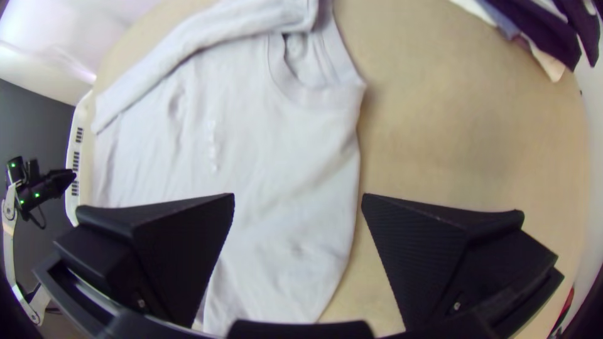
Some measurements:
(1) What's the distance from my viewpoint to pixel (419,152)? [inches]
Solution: roughly 6.2 in
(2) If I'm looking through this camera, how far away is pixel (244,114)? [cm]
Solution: roughly 21.5 cm
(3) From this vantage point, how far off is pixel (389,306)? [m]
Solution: roughly 0.139 m
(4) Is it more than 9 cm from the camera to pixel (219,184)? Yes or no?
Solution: yes
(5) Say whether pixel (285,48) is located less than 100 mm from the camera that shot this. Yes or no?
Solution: no
